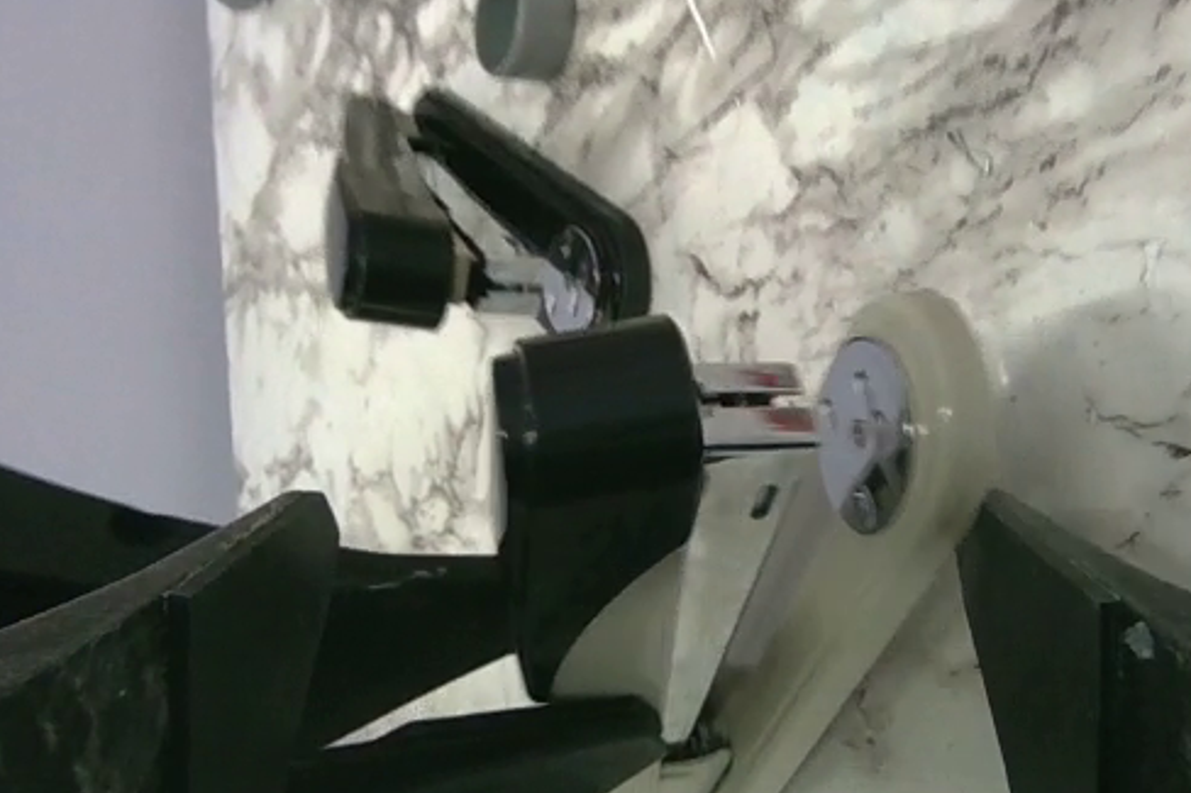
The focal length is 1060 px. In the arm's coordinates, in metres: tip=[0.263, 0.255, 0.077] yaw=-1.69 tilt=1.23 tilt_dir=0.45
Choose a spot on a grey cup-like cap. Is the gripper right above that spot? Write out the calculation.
Grey cup-like cap: pixel (525, 10)
Going straight down, the gripper lands at: (649, 516)
Error right in the image ≈ -0.129 m
Error up in the image ≈ 0.124 m
Image right, in the arm's axes = (cos(yaw), sin(yaw)) = (cos(-1.69), sin(-1.69)) = (-0.119, -0.993)
Image up, in the arm's axes = (-sin(yaw), cos(yaw)) = (0.993, -0.119)
Move = error right · image right + error up · image up = -0.129 · (-0.119, -0.993) + 0.124 · (0.993, -0.119) = (0.138, 0.113) m
Goal = tip + move = (0.263, 0.255) + (0.138, 0.113) = (0.401, 0.368) m
Length of the move = √(0.138² + 0.113²) = 0.178 m
Lined up (within 0.02 m)? 0.178 ≥ 0.02, so no
